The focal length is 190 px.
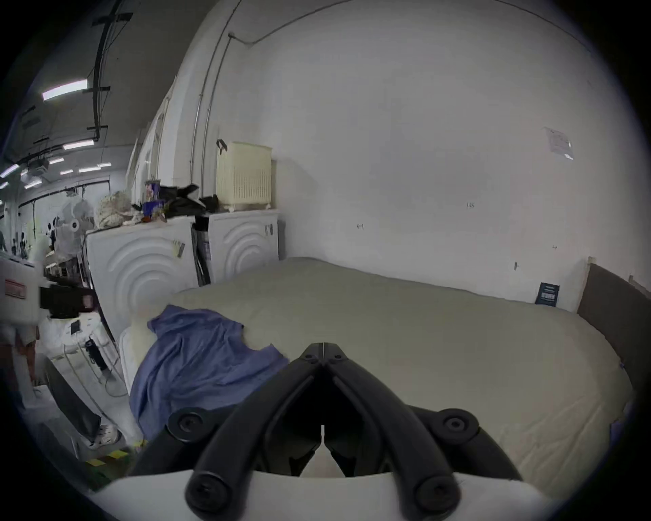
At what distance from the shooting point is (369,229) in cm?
114.1

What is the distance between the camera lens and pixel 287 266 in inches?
45.65

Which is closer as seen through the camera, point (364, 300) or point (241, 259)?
point (364, 300)

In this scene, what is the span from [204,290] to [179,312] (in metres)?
0.228

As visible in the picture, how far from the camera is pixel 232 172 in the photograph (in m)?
1.085

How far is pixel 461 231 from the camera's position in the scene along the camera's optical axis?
0.860m

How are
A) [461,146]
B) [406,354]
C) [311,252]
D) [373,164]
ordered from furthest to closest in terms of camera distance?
[311,252]
[373,164]
[461,146]
[406,354]

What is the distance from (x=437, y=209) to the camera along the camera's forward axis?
0.910 m

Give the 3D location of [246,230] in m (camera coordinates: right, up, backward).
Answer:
(-0.486, 0.190, -1.117)

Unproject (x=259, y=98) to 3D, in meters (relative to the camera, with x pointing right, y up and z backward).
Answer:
(-0.638, 1.567, -1.349)

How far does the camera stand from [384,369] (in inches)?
15.73

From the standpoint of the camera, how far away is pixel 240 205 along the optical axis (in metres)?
1.193

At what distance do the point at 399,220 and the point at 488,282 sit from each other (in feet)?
2.077

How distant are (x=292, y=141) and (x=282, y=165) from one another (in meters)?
0.204

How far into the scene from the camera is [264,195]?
1.345 metres

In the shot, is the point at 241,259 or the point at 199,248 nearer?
the point at 199,248

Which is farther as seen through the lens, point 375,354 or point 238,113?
point 238,113

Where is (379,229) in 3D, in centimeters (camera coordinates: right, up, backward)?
(32.0, 18.9, -111.0)

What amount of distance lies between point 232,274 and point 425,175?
124.7cm

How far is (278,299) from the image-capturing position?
28.92 inches

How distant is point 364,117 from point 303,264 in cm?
103.0

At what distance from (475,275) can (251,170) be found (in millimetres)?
1562

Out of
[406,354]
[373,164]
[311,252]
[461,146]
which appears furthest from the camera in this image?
[311,252]
